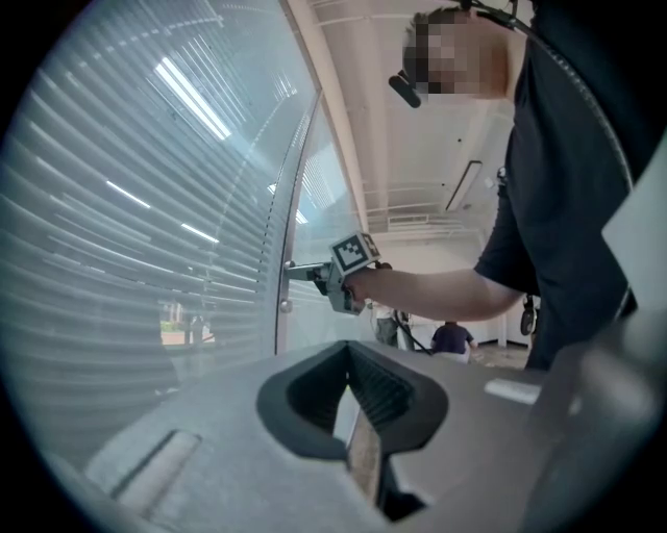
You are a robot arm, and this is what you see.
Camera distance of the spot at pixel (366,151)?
Looks like 2.410 m.
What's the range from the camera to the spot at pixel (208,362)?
That's 0.182 m.
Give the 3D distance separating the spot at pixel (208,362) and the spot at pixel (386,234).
Straight line: 3.956 m.
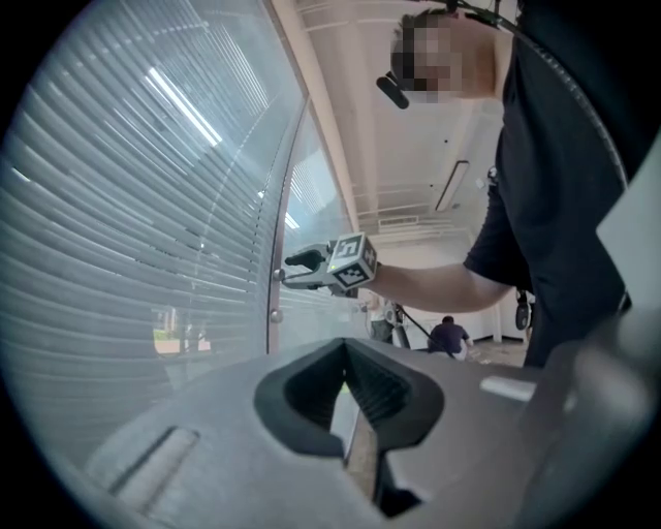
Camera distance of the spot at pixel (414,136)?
Looks like 1.957 m.
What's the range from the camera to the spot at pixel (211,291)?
That's 0.217 m.
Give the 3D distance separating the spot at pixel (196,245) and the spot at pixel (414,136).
Straight line: 3.077 m.
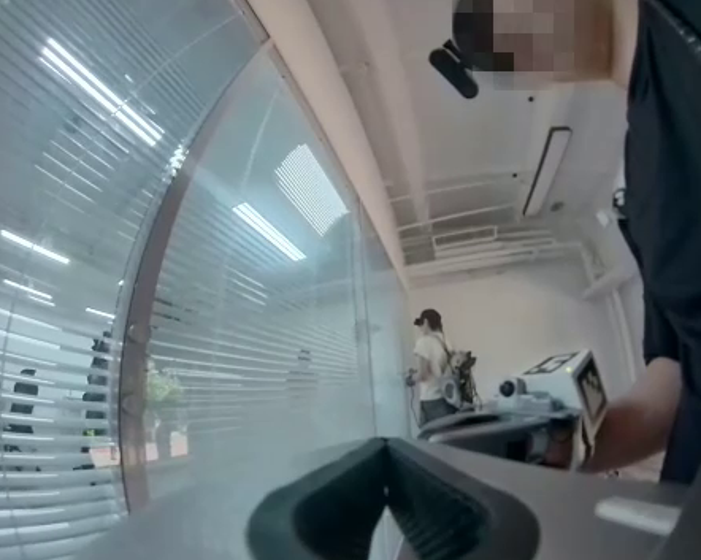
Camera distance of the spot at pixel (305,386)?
Looks like 0.639 m.
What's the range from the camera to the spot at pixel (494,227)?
That's 2.924 m.
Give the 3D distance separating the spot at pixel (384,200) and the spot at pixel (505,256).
Straight line: 1.951 m.
